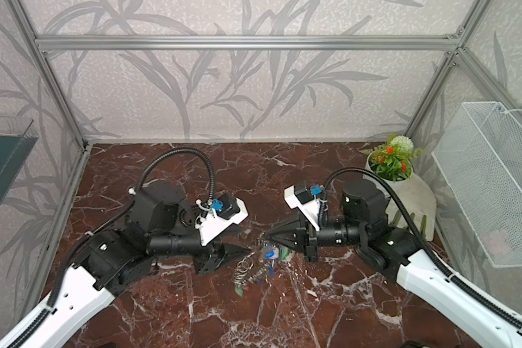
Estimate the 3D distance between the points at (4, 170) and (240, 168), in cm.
69.7
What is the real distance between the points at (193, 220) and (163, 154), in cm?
17.2
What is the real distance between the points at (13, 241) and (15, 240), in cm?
0.6
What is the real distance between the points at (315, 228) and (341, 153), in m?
0.653
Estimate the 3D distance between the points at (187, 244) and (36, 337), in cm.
23.4
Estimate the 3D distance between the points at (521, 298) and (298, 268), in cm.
51.4
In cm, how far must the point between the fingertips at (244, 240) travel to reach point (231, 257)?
4.6
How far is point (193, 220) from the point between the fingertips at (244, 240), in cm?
10.5
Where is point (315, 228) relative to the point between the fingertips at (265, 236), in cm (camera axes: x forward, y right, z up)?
-5.7, 8.5, 2.5
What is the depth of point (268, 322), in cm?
84.3
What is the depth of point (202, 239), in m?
0.569
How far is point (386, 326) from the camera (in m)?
0.838
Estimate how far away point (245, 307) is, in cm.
86.8
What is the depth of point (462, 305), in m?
0.468
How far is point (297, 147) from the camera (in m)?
1.234
